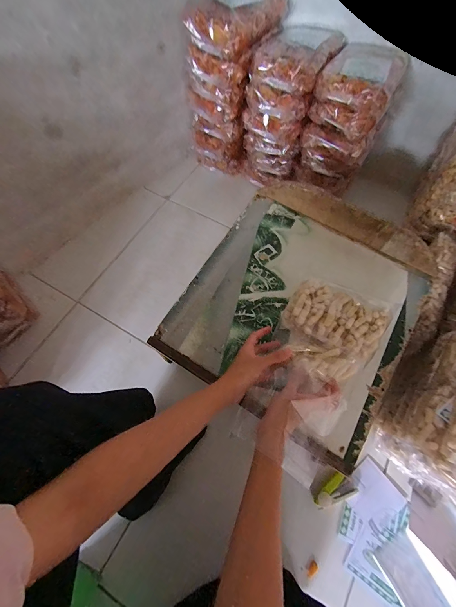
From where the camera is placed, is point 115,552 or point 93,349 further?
point 93,349

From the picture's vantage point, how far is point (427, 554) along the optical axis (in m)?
0.60

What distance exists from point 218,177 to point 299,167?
248 millimetres

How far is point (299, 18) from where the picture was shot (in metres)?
0.70

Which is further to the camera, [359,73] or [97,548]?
[359,73]

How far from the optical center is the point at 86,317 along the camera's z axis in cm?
71.4

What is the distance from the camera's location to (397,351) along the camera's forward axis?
0.51 metres

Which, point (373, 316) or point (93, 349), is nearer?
point (373, 316)

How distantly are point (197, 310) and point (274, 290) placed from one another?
154 millimetres

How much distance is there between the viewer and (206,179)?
900 millimetres

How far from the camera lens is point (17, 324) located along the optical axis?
64.4 cm

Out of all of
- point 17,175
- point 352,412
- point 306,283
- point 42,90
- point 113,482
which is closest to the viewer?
point 113,482

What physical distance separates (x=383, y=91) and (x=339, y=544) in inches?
35.19

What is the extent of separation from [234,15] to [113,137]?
14.92 inches

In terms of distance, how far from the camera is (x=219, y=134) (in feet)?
2.72

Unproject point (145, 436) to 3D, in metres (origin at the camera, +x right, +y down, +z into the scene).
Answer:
(-0.091, 0.148, 0.318)

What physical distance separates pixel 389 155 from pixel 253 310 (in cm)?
69.4

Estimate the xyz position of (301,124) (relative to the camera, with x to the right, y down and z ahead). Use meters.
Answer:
(0.183, -0.447, 0.714)

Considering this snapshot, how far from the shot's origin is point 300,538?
21.23 inches

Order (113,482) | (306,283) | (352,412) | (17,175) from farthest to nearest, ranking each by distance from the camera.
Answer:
(17,175), (306,283), (352,412), (113,482)

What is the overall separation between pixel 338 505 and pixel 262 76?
36.37 inches

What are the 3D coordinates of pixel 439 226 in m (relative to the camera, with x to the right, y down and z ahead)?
(0.506, -0.185, 0.686)

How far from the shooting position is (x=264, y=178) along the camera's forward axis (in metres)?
0.87
